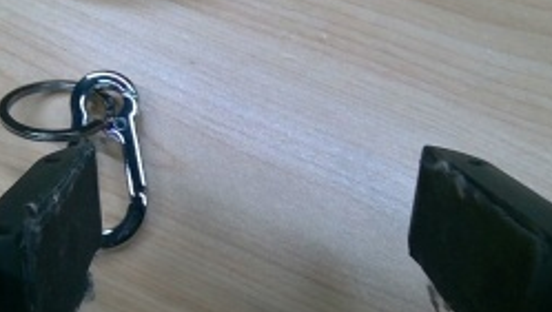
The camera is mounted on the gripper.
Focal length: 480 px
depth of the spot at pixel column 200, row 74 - 14.3 cm.
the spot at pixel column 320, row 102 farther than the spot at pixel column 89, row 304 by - 2.8 cm.
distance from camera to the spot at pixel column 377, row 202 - 13.7 cm.
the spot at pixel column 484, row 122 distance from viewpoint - 15.0 cm.
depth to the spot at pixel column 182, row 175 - 13.2 cm.
